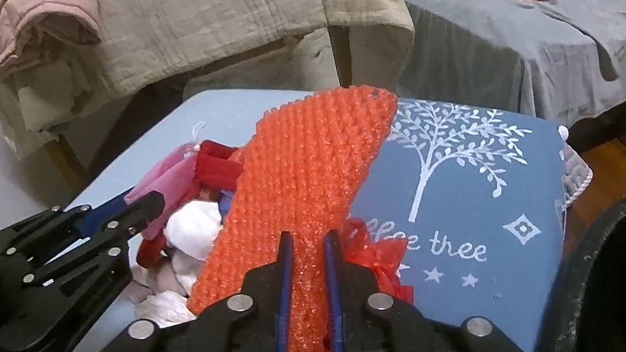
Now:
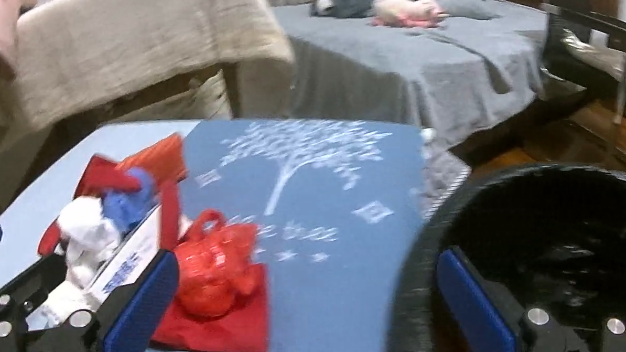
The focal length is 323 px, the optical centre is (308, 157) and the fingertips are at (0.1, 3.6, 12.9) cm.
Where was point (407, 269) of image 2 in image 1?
[557, 305]
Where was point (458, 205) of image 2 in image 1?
[605, 233]
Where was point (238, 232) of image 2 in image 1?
[387, 249]
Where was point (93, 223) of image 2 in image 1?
[208, 237]
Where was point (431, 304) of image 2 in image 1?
[577, 347]
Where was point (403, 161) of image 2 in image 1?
[547, 166]
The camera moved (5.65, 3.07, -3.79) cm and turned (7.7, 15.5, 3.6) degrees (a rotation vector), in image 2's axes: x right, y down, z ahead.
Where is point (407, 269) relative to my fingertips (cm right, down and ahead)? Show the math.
Same point in image 1: (557, 305)
Lens distortion: too large to triangulate
Estimated depth ≈ 21.0 cm
Right of the camera ≈ 6.9 cm
Down from the camera ≈ 7.9 cm
From the fingertips = (right, down, depth) - fingertips = (6.9, 7.9, 21.0) - (0.1, 3.6, 12.9) = (6.8, 4.3, 8.1) cm
Between the fingers? no
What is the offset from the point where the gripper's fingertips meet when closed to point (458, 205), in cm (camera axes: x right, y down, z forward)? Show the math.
Same point in image 1: (605, 233)
Lens distortion: too large to triangulate
Estimated depth ≈ 24.7 cm
Right of the camera ≈ 12.5 cm
Down from the camera ≈ 4.0 cm
From the fingertips = (right, down, depth) - fingertips = (12.5, 4.0, 24.7) - (0.1, 3.6, 12.9) = (12.4, 0.4, 11.8) cm
Between the fingers? no
